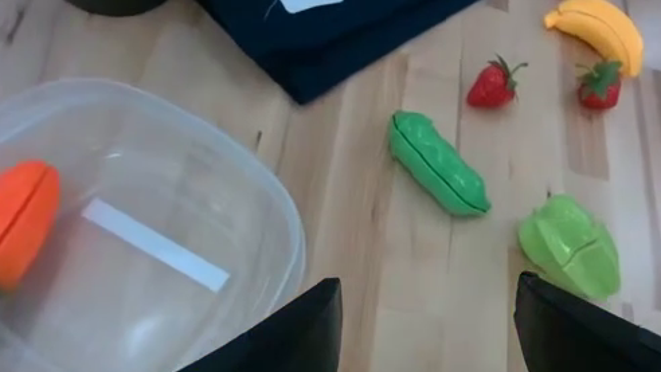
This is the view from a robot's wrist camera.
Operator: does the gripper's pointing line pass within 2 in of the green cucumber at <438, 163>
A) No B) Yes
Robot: B
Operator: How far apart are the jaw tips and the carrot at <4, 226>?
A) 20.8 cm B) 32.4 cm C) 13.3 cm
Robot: A
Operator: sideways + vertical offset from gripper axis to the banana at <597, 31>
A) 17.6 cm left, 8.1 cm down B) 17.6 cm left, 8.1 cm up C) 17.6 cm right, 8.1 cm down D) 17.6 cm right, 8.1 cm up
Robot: D
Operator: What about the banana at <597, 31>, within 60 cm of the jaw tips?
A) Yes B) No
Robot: A
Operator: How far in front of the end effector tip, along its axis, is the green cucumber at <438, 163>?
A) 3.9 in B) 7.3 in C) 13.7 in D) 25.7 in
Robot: B
